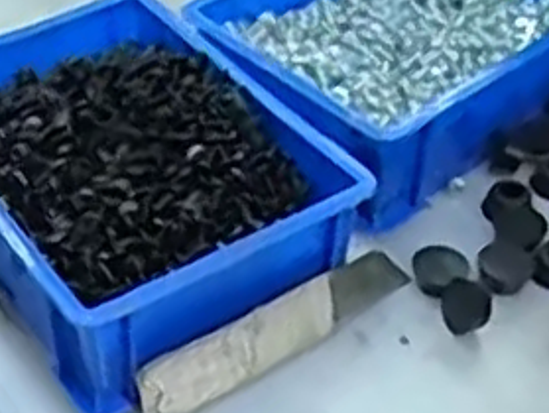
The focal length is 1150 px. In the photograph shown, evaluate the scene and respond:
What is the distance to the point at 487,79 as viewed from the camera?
0.543 metres

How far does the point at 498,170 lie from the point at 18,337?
0.818 feet

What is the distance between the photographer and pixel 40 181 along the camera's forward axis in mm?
483

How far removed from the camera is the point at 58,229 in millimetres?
463

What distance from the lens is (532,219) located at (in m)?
0.548

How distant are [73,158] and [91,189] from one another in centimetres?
2.2

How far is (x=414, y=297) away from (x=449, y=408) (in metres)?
0.062

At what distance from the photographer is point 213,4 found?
1.921 feet

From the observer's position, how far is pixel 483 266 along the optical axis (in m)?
0.525

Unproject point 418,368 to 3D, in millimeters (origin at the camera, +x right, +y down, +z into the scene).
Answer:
(61, 69, 489)

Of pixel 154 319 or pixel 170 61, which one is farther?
pixel 170 61

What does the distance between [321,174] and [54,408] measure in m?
0.155

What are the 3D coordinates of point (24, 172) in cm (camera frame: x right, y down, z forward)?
(-10.6, -1.5, 48.7)

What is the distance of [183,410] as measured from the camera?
0.459 metres

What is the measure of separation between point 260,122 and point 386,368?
0.120 meters

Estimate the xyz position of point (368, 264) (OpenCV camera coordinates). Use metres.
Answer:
(0.041, 0.025, 0.505)

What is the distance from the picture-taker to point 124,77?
51.9cm

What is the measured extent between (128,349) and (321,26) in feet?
0.793

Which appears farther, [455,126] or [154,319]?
[455,126]

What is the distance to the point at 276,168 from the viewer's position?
503 mm
